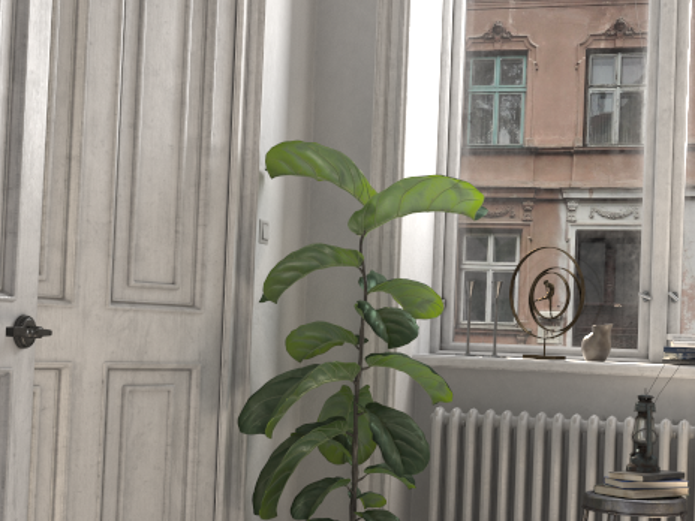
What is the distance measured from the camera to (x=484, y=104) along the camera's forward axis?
208 inches

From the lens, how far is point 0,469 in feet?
10.2

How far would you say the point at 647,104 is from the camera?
5.07 metres

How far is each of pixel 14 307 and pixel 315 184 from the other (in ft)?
6.44

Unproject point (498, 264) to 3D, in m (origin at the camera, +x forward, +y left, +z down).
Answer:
(5.23, -0.60, 0.01)

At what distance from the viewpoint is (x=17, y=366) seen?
3151 mm

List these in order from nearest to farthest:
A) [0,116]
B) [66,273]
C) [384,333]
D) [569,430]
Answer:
[0,116]
[66,273]
[384,333]
[569,430]

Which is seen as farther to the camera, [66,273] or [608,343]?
[608,343]

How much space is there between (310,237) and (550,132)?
1053 millimetres

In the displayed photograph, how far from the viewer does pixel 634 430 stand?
432 centimetres

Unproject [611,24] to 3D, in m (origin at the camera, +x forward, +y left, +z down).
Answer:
(5.15, -1.03, -0.92)

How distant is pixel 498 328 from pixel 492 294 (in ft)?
0.45

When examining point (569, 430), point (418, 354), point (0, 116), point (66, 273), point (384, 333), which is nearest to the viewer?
point (0, 116)

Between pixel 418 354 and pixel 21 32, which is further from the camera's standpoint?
pixel 418 354

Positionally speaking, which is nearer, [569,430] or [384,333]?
[384,333]

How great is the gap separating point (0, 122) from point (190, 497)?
1.52 metres

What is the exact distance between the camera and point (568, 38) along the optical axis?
17.1 feet

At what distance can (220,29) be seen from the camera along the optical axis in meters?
4.25

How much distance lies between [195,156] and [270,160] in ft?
1.00

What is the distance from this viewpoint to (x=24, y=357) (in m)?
3.18

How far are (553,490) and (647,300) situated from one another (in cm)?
85

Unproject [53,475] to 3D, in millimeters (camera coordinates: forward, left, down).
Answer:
(3779, 830, 608)

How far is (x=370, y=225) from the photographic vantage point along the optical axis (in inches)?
172
